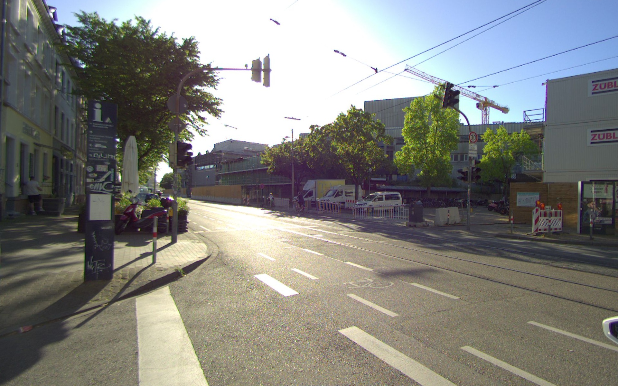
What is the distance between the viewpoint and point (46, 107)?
63.4 feet

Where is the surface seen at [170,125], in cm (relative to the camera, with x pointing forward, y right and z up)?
(993, -442, 210)

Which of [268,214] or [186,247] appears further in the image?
[268,214]

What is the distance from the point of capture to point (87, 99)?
196 inches

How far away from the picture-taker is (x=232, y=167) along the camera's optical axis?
228 ft

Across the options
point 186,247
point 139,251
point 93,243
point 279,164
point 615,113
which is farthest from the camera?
point 279,164

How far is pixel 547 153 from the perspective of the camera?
65.9ft

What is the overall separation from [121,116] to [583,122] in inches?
1053

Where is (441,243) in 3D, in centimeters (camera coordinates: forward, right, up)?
(1070, 440, -155)

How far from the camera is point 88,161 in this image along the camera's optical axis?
16.6ft

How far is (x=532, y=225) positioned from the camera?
14.1 metres

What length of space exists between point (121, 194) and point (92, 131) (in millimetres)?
7109

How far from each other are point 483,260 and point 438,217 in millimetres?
11801

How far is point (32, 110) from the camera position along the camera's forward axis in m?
17.3

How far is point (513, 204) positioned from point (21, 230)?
24198 mm

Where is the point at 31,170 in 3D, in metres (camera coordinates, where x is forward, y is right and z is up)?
(16.94, -14.98, 1.29)

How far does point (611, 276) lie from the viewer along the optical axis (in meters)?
6.56

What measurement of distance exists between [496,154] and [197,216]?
144ft

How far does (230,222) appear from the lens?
1630 cm

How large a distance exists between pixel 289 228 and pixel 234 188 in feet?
129

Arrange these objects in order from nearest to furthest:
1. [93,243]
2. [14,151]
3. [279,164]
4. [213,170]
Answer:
[93,243]
[14,151]
[279,164]
[213,170]

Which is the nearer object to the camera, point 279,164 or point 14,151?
point 14,151
